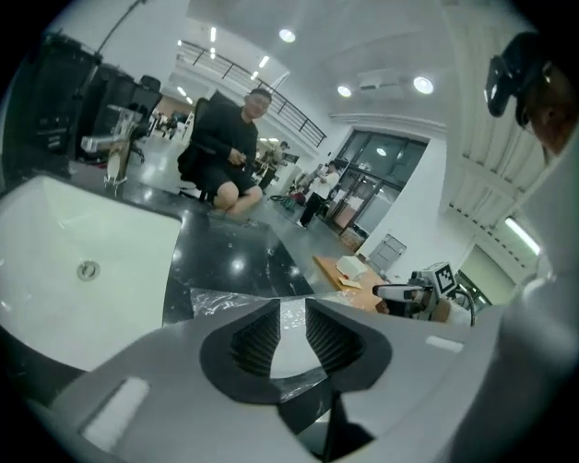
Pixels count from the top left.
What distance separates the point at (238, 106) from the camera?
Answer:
Somewhere near 0.820 metres.
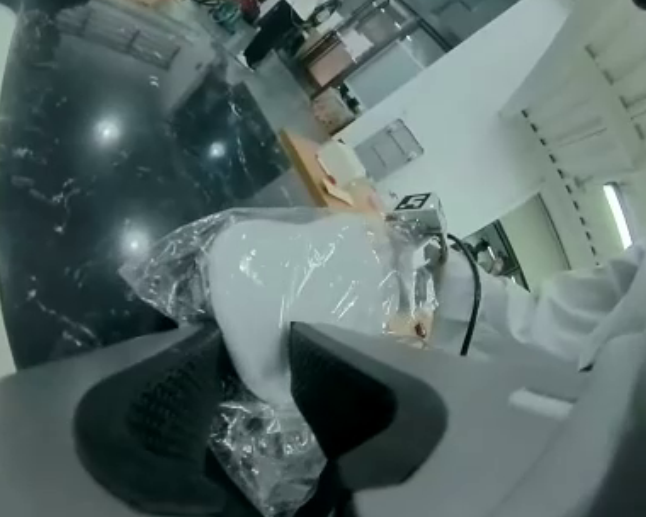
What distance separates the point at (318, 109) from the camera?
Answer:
Somewhere near 3.752 metres.
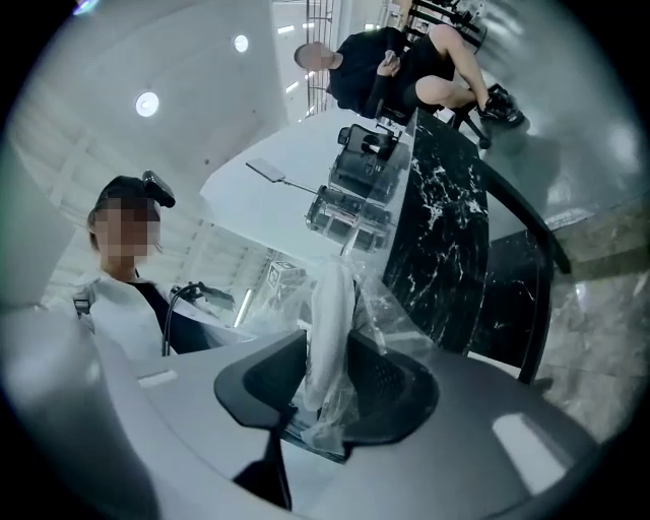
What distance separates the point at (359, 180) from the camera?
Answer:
Somewhere near 1.954 metres.
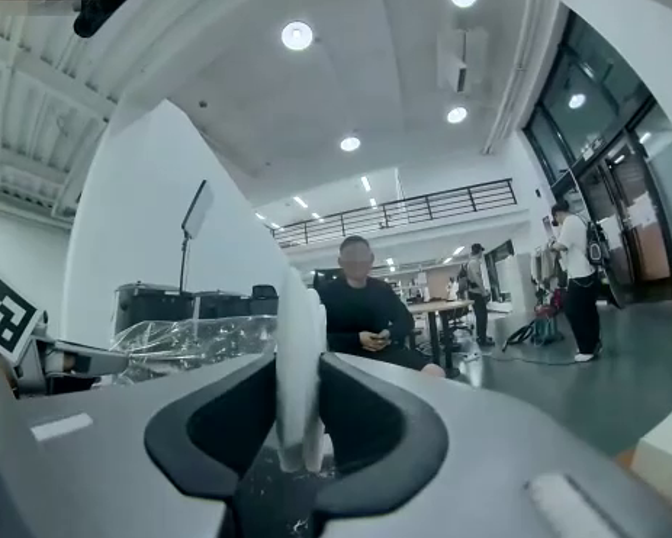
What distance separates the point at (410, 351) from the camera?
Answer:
Somewhere near 1.176 metres.
